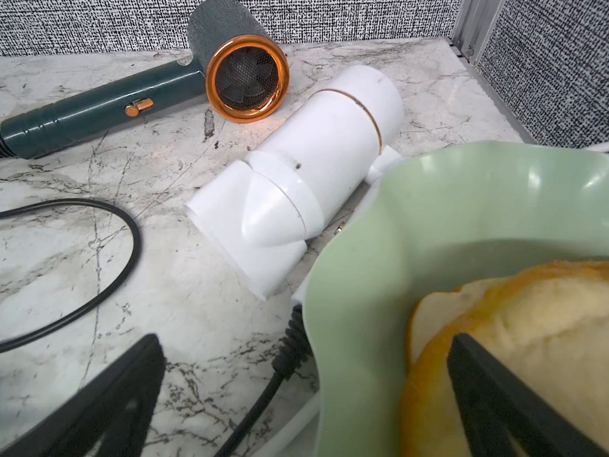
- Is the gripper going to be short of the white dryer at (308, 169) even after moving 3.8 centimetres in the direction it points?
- yes
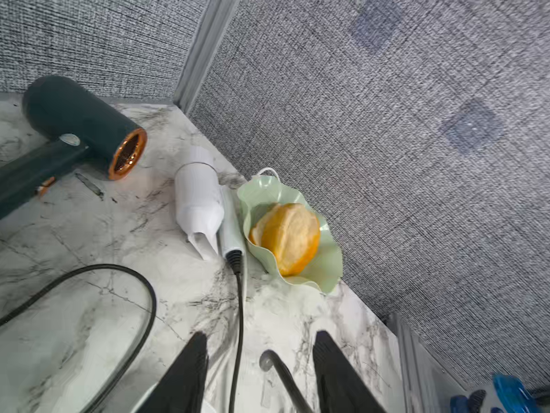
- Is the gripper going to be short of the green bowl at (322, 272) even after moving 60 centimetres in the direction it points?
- no
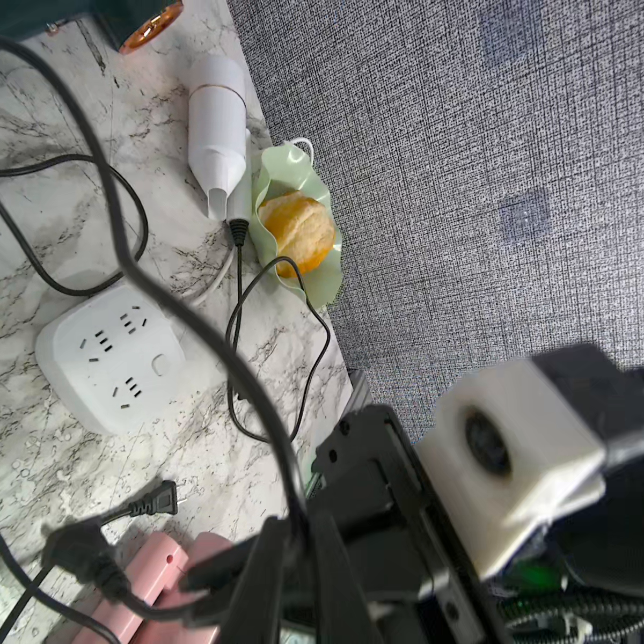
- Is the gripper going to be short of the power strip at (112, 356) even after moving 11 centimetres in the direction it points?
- yes
